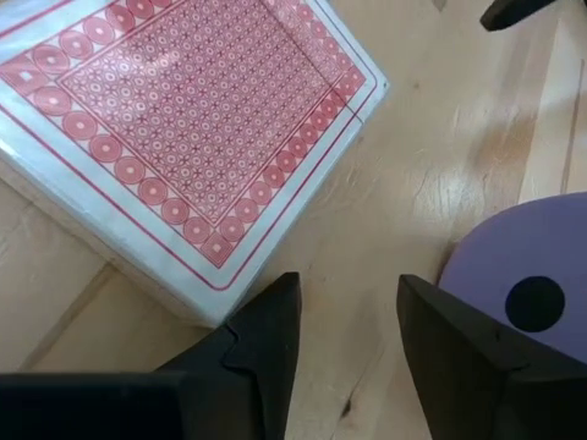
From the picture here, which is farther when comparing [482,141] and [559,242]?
[482,141]

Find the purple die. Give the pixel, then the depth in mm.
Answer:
[586,293], 97 mm

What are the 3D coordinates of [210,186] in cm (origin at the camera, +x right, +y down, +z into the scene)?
(-1.8, -0.7, 8.8)

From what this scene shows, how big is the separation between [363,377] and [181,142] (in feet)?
0.282

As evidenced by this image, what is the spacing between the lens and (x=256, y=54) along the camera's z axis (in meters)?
0.100

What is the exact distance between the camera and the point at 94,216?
0.244 feet

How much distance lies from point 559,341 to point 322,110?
0.285 feet

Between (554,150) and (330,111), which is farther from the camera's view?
(554,150)

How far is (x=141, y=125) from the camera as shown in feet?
0.269

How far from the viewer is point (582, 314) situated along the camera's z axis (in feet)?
0.312

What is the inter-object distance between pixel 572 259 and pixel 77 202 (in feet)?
0.395

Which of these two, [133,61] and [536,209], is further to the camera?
[536,209]

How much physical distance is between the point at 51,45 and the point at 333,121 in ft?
0.216

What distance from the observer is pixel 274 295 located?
88 millimetres

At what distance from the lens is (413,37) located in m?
0.167

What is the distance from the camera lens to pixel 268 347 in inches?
2.64

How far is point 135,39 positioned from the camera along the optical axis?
0.085 metres

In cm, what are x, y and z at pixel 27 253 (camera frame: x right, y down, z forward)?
(-5.2, 0.7, 8.0)
